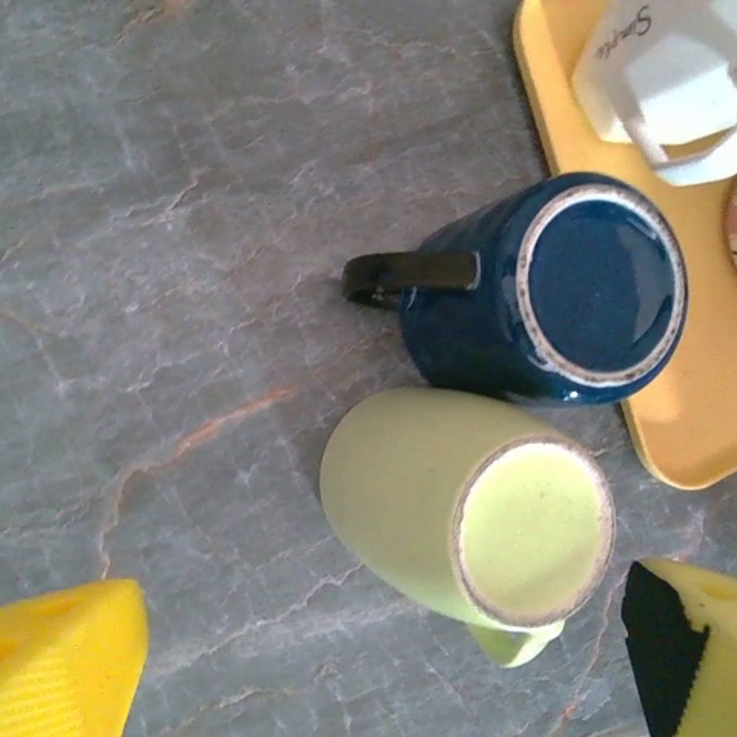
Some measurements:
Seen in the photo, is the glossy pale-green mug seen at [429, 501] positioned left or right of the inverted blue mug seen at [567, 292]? left
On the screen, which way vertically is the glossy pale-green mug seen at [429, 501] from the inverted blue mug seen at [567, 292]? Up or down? down
